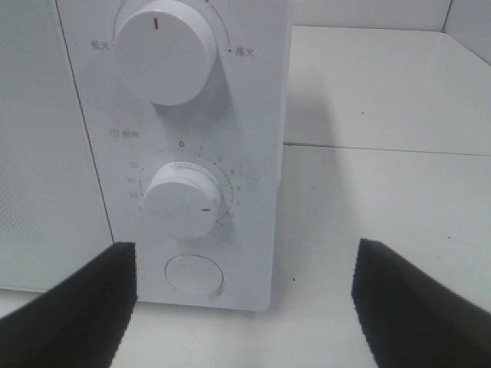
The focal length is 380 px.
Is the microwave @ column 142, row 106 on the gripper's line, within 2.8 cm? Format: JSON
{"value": false}
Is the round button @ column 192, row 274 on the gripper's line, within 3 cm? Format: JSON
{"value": false}
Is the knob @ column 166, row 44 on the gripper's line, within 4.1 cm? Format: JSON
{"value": false}
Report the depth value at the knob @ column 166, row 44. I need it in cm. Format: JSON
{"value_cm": 14.4}
